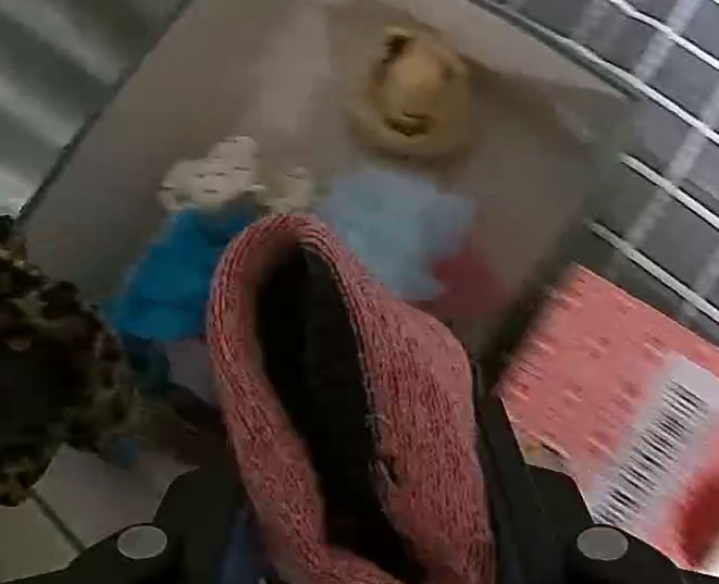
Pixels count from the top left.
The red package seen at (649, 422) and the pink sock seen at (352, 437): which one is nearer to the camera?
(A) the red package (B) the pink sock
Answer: B
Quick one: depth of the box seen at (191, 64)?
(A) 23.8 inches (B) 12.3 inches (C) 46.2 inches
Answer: B
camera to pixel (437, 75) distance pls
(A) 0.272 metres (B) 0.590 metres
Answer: A
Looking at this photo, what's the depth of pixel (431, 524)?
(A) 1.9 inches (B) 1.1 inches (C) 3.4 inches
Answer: C
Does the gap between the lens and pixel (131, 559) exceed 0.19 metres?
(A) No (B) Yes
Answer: A
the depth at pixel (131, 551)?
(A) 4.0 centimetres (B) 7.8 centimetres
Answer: B
